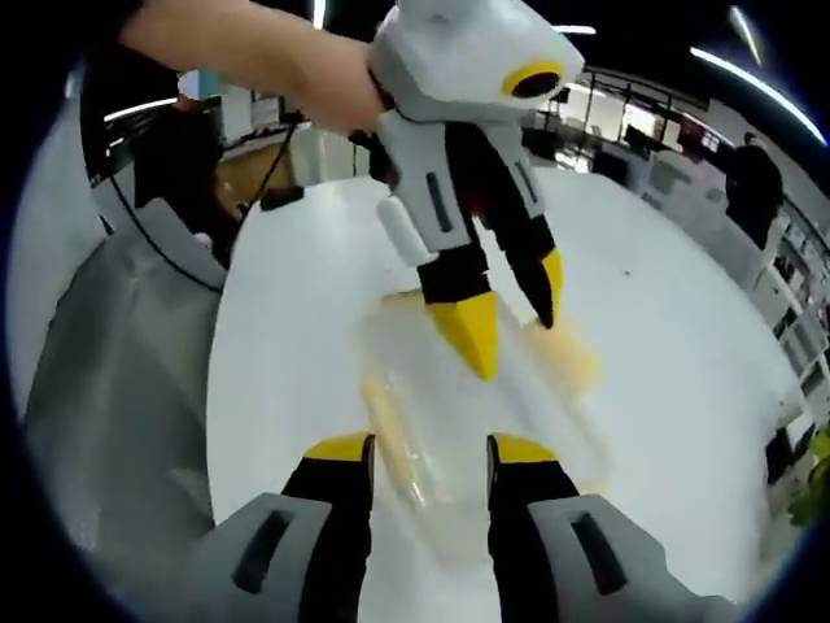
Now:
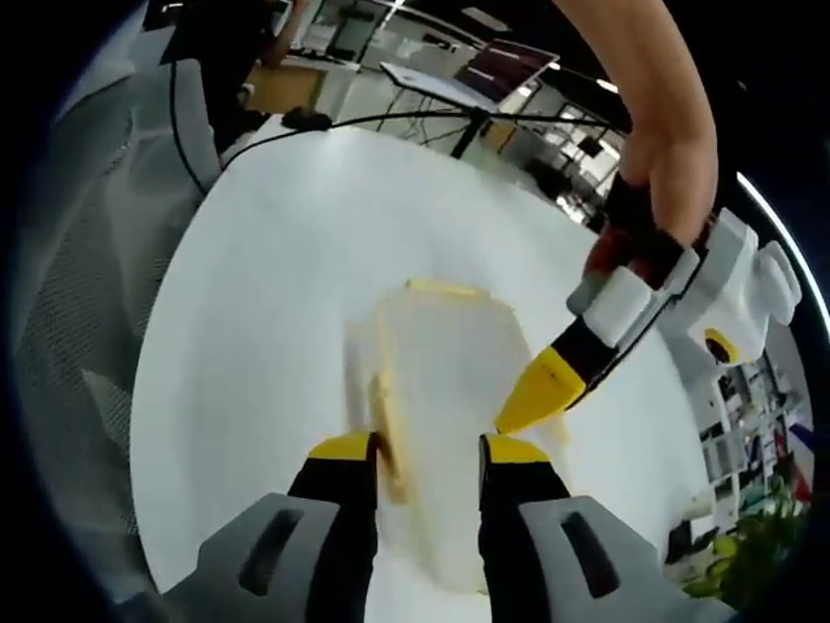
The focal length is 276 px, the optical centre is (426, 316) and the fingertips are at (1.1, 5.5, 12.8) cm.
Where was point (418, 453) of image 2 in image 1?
[424, 451]
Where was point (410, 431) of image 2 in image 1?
[414, 431]
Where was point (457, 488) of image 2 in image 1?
[467, 474]
